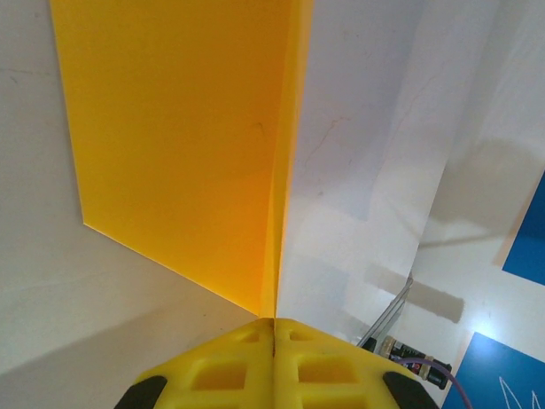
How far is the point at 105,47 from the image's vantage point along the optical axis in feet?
0.232

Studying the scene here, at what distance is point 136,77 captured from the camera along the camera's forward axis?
0.074 meters

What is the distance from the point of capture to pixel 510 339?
1.947 ft

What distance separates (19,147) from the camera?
0.238 ft

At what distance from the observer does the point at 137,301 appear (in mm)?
114

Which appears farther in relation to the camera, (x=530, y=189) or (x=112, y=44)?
(x=530, y=189)

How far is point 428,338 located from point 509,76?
0.480m

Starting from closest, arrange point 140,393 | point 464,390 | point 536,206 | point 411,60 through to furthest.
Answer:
point 140,393 < point 411,60 < point 536,206 < point 464,390

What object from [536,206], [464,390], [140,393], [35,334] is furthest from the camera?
[464,390]

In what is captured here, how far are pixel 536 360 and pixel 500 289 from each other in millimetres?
128

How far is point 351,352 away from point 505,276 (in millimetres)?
639

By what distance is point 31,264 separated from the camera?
82 mm

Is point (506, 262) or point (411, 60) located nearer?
point (411, 60)

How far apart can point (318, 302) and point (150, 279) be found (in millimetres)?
172

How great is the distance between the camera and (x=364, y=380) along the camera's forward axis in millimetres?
61

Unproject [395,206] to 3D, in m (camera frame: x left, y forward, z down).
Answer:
(-0.126, 0.358, 0.002)

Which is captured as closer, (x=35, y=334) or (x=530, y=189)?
(x=35, y=334)

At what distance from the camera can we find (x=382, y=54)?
209 millimetres

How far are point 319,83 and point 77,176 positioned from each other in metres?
0.115

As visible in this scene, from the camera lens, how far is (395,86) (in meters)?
0.245

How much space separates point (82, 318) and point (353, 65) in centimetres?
16.6

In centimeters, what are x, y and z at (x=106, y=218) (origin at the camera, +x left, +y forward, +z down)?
(4.2, 8.8, 0.4)

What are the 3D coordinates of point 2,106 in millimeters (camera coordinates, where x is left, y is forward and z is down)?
(54, 68, -19)
